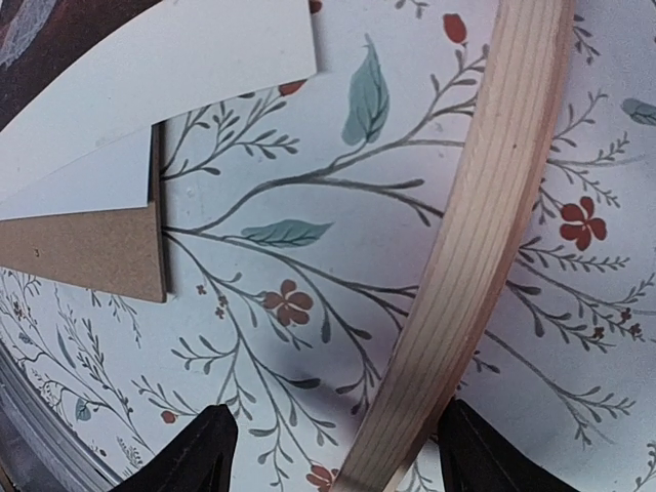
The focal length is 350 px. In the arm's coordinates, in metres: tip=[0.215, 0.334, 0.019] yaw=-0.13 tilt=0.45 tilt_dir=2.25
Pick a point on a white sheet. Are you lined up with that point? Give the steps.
White sheet: at (188, 55)
Going straight down, the gripper lands at: (346, 402)
Offset right in the image: about -0.052 m
Offset up in the image: about 0.116 m
Image right, in the arm's axes = (cos(yaw), sin(yaw)) = (cos(-0.13), sin(-0.13)) = (0.992, -0.130)
Image up, in the arm's axes = (-sin(yaw), cos(yaw)) = (0.130, 0.992)
Move = offset right * image right + offset up * image up = -0.052 * (0.992, -0.130) + 0.116 * (0.130, 0.992) = (-0.037, 0.122) m
New position = tip + move = (0.215, 0.334) + (-0.037, 0.122) = (0.178, 0.456) m
Length of the move = sqrt((-0.037)^2 + 0.122^2) = 0.127 m
Lined up (within 0.02 m)? 0.127 >= 0.02, so no
